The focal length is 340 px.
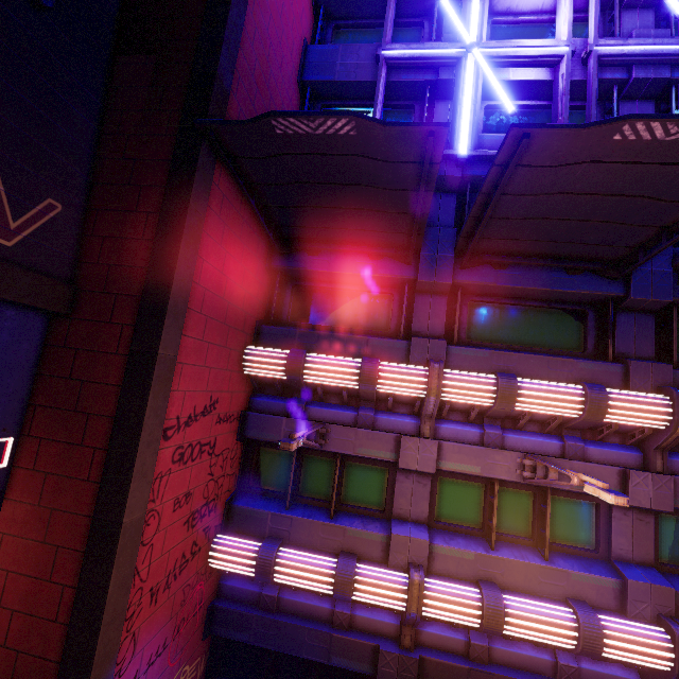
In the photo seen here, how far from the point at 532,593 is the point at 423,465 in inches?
138

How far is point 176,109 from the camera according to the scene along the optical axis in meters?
6.19

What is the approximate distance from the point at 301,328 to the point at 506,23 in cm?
1148

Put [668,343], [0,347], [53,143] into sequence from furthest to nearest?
[668,343] > [53,143] > [0,347]

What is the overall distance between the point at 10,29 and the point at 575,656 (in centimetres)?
1543

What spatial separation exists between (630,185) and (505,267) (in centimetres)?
313

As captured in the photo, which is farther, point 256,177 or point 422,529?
point 422,529

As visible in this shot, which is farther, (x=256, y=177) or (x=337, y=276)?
(x=337, y=276)

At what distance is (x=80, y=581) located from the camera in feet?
15.9

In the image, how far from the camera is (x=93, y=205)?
20.0 ft

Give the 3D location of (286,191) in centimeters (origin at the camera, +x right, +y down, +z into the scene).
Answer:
(-114, -320, 734)

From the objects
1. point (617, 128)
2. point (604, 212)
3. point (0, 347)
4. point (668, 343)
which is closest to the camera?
point (617, 128)

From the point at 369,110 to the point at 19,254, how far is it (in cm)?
1007

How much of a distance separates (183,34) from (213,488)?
30.8 ft

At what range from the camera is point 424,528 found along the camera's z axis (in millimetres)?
8242

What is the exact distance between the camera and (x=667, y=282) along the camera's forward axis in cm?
803

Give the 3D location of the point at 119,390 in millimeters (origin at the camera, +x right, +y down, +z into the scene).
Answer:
(-3539, 827, 5457)

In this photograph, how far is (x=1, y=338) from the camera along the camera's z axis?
5152mm

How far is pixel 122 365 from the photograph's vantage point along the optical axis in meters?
5.52

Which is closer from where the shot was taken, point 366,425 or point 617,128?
point 617,128

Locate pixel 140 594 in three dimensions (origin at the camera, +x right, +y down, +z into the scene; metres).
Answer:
(-3.36, 4.31, 5.73)

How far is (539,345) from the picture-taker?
899 centimetres

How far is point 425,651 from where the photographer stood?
7.73 metres
